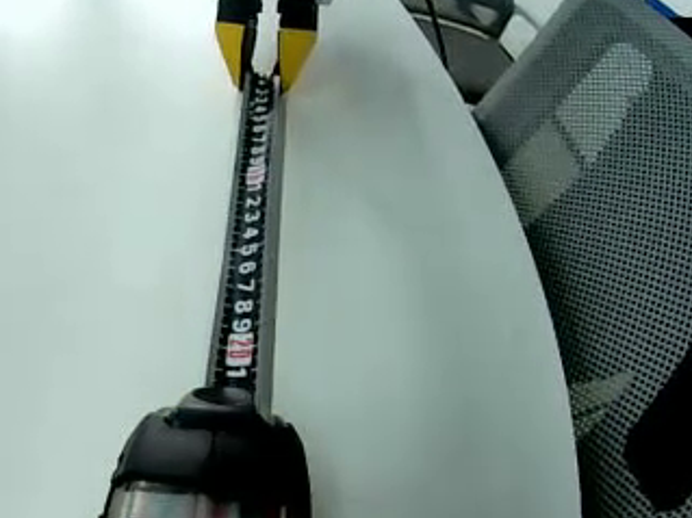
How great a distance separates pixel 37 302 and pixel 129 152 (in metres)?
0.111

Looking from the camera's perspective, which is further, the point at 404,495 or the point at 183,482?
the point at 404,495

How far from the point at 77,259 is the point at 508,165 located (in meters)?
0.272

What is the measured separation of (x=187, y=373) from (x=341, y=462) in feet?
0.231

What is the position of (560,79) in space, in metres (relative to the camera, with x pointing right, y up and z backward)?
(0.149, 0.120, -0.265)

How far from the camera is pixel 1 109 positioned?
0.262 meters

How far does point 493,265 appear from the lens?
23.9cm

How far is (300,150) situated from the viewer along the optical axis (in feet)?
0.874

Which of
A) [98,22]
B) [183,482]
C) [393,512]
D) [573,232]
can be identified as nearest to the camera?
[183,482]

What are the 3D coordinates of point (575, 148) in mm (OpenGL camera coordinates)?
(147, 71, -256)

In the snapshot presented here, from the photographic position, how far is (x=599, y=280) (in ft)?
0.749

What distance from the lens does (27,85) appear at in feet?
0.934

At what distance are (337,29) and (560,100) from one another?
223mm

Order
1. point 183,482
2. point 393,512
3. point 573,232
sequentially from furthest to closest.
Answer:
point 573,232
point 393,512
point 183,482

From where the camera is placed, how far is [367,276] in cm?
21.7

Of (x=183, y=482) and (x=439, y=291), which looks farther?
(x=439, y=291)

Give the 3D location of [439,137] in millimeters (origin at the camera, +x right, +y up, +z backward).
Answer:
(67, 83, -305)

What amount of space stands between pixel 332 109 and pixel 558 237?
0.542ft

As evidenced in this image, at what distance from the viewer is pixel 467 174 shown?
0.285 metres

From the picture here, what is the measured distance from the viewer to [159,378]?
0.165 m

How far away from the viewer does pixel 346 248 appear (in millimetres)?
225

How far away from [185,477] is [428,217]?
0.202m

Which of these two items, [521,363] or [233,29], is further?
[233,29]
